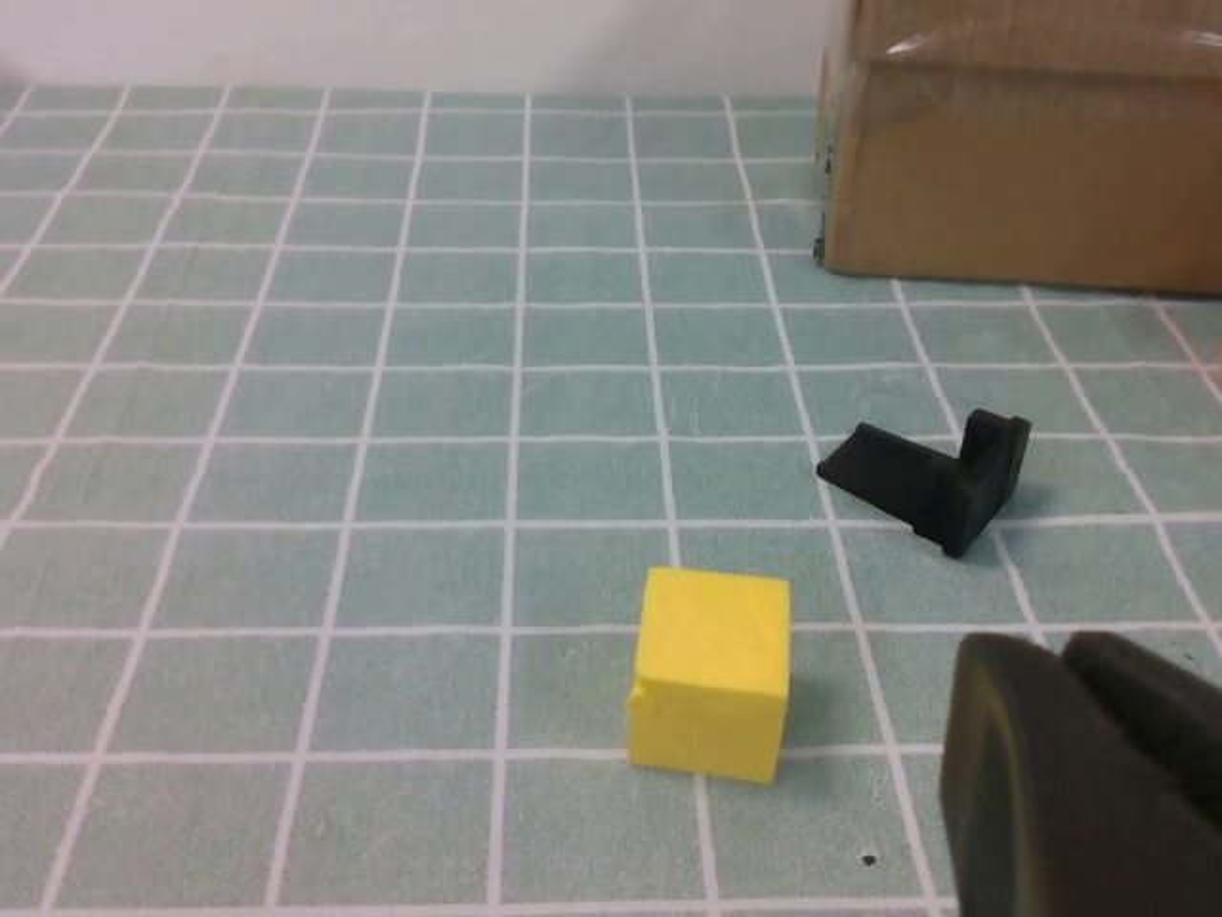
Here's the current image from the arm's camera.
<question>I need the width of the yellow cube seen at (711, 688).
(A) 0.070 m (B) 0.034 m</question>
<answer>B</answer>
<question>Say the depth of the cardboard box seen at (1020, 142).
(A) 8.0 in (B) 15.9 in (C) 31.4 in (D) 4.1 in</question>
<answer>B</answer>
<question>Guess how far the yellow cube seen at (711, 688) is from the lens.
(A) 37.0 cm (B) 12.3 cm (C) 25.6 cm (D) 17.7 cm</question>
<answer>C</answer>
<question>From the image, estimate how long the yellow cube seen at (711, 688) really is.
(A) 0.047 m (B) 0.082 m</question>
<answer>A</answer>
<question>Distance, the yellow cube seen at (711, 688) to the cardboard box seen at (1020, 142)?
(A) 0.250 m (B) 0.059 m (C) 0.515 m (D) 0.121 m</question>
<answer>A</answer>
